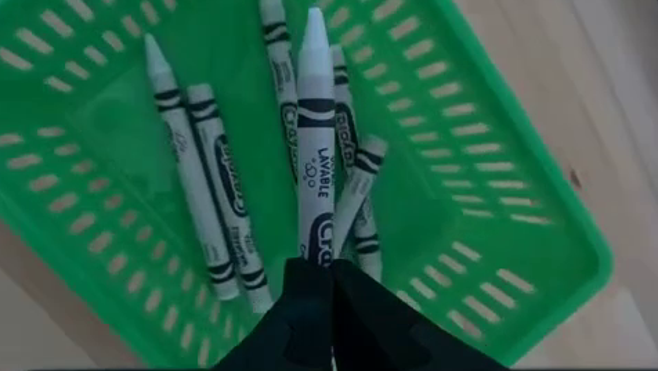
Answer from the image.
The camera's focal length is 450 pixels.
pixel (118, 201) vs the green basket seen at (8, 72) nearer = the green basket seen at (8, 72)
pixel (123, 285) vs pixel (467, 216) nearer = pixel (123, 285)
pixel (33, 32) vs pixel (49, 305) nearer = pixel (33, 32)
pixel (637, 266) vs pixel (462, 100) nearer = pixel (462, 100)
